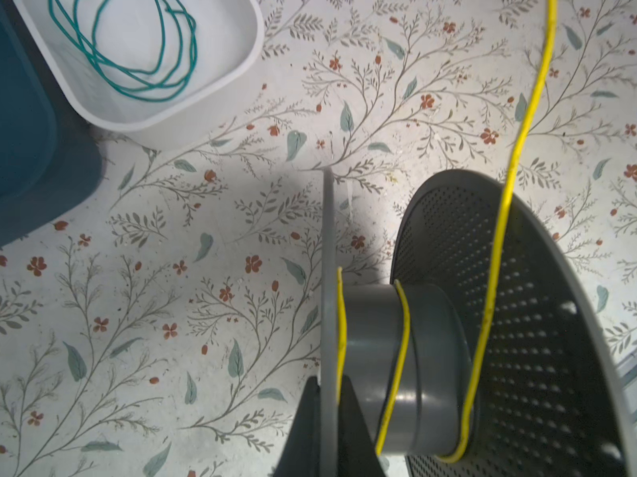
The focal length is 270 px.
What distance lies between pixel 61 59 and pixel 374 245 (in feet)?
0.984

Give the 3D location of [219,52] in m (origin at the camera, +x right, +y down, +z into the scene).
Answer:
(-0.103, -0.183, 0.285)

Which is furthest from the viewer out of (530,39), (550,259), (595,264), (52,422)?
(530,39)

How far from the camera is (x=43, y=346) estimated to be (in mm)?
248

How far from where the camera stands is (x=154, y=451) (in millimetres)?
240

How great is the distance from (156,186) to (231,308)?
135mm

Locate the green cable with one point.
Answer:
(142, 62)

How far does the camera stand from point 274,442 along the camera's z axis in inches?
9.54

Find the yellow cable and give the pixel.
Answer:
[405, 331]

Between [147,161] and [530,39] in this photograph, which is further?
[530,39]

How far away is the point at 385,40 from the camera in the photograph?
11.61 inches

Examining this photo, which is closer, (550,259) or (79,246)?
(550,259)

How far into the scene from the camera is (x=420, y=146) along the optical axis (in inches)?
11.05

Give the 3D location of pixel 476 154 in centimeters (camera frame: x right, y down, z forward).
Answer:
(16.9, -8.3, 28.1)

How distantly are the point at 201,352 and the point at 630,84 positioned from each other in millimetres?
536

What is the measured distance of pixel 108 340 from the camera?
25.0 cm

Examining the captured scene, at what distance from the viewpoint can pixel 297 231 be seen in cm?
26.6

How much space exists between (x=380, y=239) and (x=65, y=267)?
0.982 ft

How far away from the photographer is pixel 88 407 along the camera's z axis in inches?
9.57
